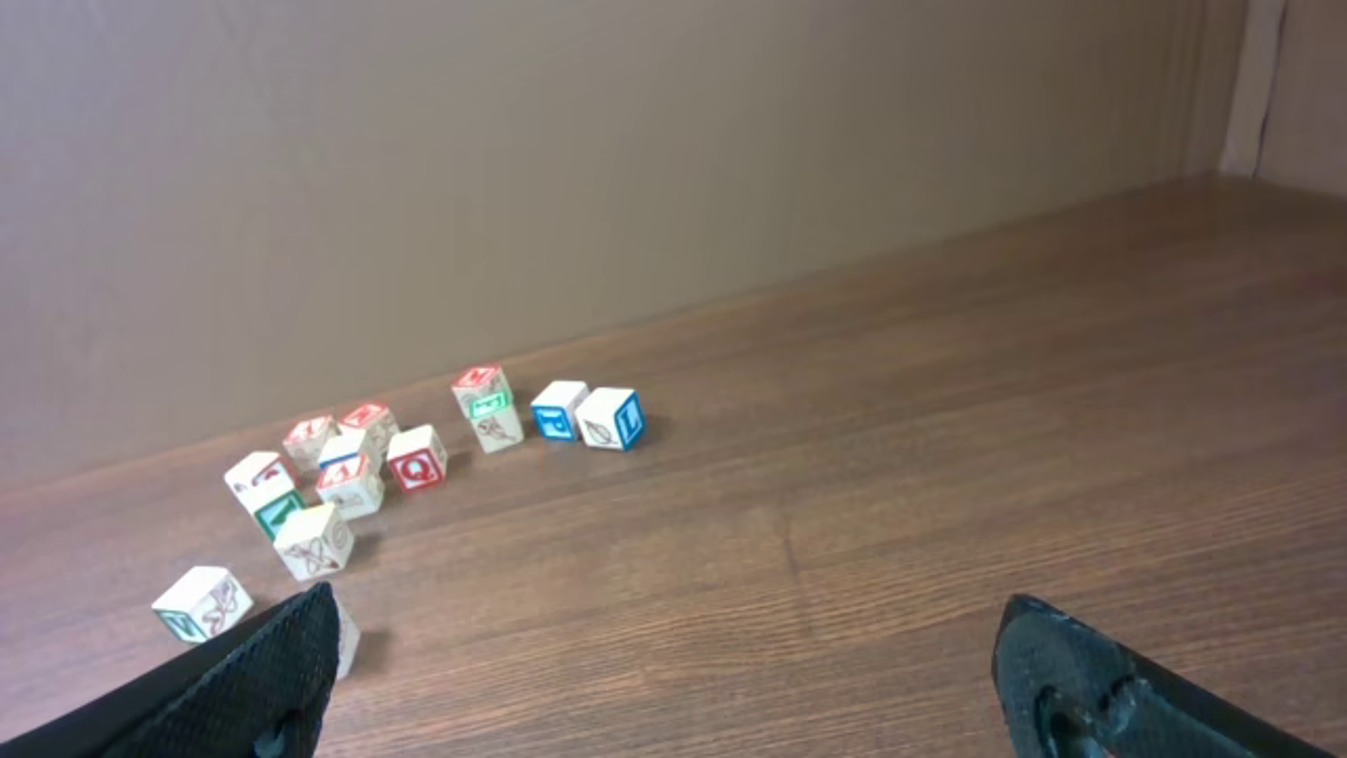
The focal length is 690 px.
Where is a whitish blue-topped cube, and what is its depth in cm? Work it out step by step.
Pixel: (563, 396)
Edges: (559, 382), (559, 439)
Size in pixels = 439 − 382 = 57 px
Real size ≈ 4.0 cm
Distance = focal length × real size ÷ size in pixels = 690 × 4.0 ÷ 57 = 48.4 cm
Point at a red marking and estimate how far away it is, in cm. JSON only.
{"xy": [478, 375], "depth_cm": 53.6}
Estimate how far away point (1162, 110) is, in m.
0.580
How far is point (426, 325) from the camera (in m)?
0.610
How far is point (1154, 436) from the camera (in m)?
0.343
